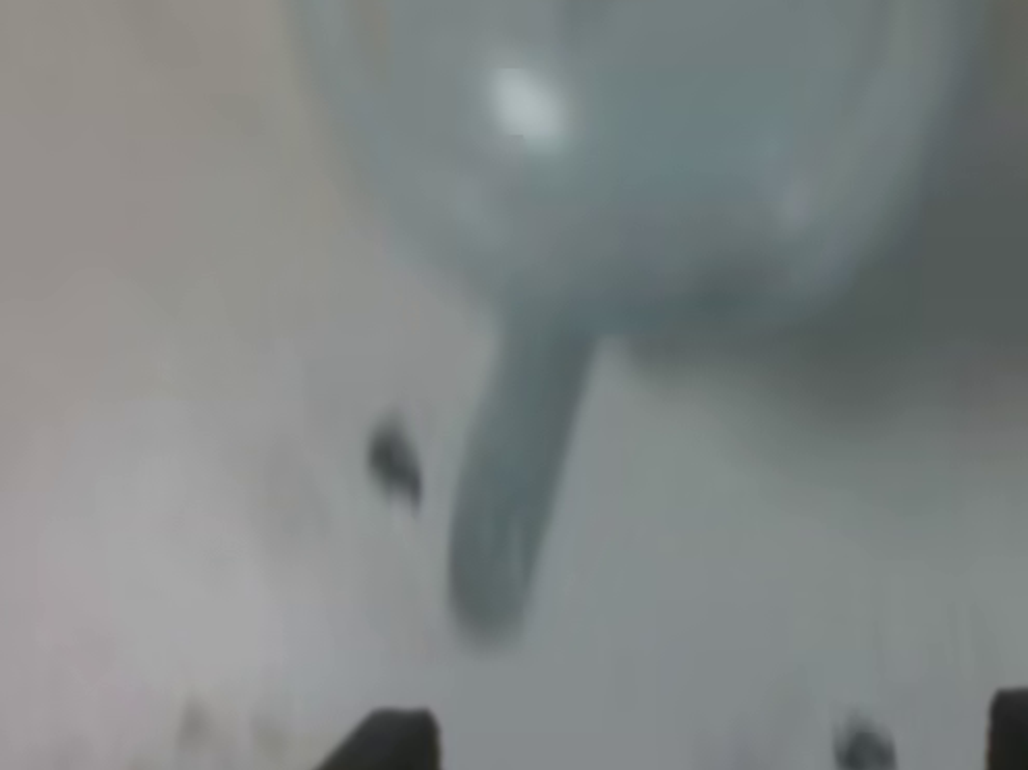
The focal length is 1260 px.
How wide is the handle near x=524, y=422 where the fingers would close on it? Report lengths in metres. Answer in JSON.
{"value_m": 0.015}
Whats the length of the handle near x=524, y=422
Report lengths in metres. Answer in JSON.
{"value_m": 0.050}
